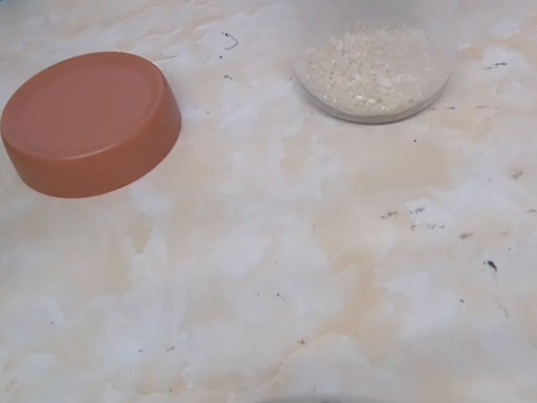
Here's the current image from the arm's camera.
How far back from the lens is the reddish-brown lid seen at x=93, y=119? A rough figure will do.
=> 26 centimeters
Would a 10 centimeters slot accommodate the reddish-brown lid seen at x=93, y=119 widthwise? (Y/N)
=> Y
